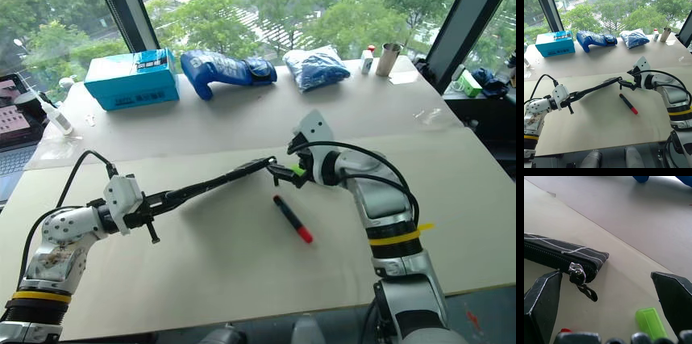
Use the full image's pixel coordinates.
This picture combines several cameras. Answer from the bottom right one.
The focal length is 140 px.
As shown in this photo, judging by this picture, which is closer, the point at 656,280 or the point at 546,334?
the point at 546,334

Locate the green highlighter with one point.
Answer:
(649, 319)

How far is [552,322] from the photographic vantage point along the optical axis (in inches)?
2.79

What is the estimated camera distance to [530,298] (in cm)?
5.9

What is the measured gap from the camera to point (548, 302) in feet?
0.22

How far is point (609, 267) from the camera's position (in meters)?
0.21

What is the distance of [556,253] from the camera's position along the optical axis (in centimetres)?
10.4

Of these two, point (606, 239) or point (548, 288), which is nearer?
point (548, 288)

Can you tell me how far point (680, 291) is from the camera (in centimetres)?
7.3

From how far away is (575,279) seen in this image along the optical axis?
0.10m

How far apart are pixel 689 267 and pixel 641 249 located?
0.250ft

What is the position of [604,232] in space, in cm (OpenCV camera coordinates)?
(-0.7, -5.2, 26.4)

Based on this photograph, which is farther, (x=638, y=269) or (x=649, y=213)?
(x=649, y=213)

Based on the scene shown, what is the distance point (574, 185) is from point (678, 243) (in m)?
0.28

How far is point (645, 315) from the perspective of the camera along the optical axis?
145mm

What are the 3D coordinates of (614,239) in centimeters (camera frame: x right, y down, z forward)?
(1.2, -3.7, 25.4)

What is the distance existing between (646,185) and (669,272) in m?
0.28
